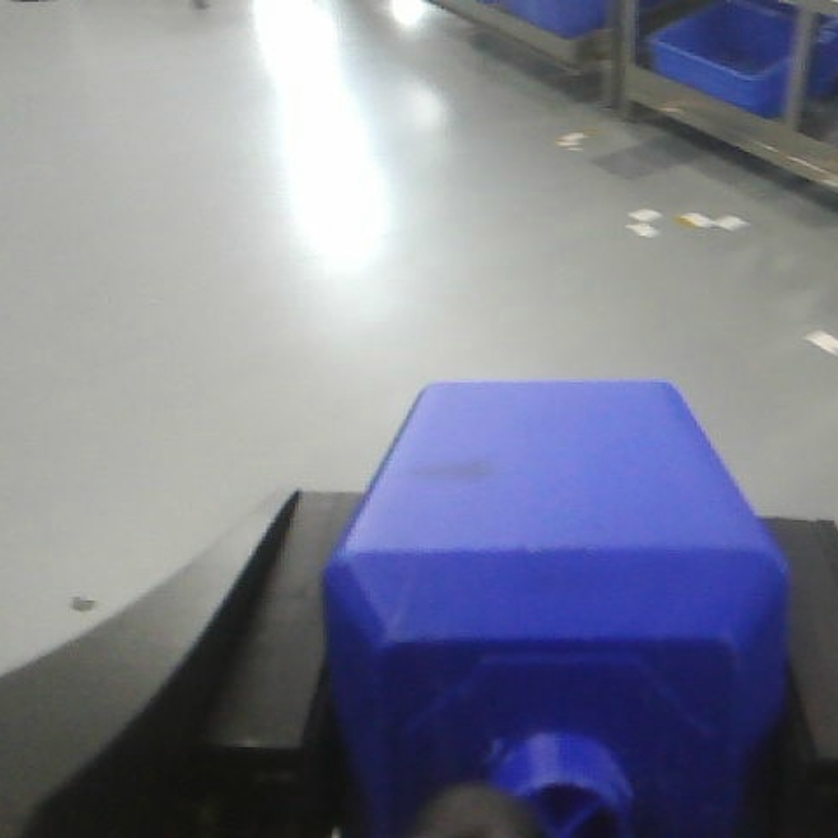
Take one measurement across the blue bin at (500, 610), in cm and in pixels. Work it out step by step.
True size ≈ 4.5 cm
Edges: (327, 610), (784, 610)
Apparent size = 784 − 327 = 457 px
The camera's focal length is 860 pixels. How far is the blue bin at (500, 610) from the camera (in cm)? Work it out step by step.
Depth = focal length × true size ÷ apparent size = 860 × 4.5 ÷ 457 = 8.5 cm
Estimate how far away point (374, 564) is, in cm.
8.6
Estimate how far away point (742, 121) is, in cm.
229.9
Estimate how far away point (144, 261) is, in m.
2.10
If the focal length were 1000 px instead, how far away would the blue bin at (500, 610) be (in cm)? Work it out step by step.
Depth = focal length × true size ÷ apparent size = 1000 × 4.5 ÷ 457 = 9.8 cm
